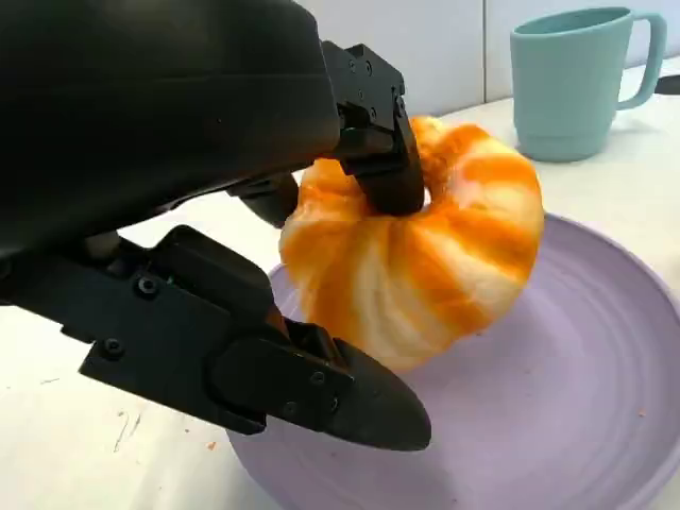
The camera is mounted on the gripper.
Input: Find the depth of the plate at (563,426).
Output: Roughly 15.7 centimeters.
Input: What's the z-distance of point (521,318) from the camera?
Output: 20.4 centimeters from the camera.
Input: Find which of point (562,140) and point (299,486) lies farther from the camera.
Output: Point (562,140) is the farther one.
Input: Which one is less deep in the scene, point (604,138) or point (317,474)?
Output: Closer: point (317,474)
